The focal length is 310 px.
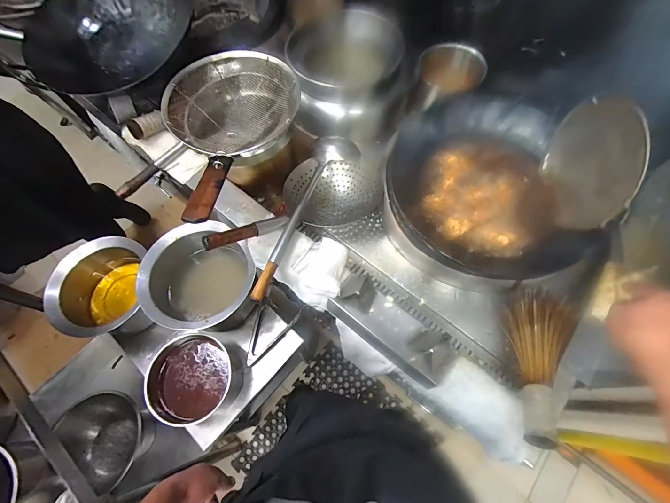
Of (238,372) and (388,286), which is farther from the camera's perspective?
(238,372)

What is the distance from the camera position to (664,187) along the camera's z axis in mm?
704

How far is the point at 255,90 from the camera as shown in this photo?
681 mm

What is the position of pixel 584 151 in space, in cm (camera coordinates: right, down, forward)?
(49.0, -19.6, 61.3)

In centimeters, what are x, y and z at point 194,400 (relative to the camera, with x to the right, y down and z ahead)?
(-33.1, 35.1, 73.3)

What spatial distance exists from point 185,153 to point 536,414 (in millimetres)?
923

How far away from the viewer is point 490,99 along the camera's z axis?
28.39 inches

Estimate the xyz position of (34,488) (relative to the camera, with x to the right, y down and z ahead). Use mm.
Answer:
(-440, 347, 456)

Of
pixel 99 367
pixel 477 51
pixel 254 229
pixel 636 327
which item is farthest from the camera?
pixel 99 367

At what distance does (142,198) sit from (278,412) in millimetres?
1235

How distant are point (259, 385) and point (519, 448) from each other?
607mm

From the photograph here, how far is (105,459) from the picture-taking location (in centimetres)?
92.9

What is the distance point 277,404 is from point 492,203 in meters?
1.121

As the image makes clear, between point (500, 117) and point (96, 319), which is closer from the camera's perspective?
point (500, 117)

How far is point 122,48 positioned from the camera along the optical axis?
822mm

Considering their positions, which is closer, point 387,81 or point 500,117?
point 500,117

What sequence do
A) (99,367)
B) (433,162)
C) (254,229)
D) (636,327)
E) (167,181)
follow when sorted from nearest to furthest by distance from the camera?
1. (636,327)
2. (254,229)
3. (433,162)
4. (167,181)
5. (99,367)

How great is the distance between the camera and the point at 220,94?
2.225ft

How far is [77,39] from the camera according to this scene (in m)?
0.743

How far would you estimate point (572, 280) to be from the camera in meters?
0.667

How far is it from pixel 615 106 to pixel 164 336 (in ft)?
3.788

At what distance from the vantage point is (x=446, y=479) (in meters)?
1.217

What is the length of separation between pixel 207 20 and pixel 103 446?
1.369 m
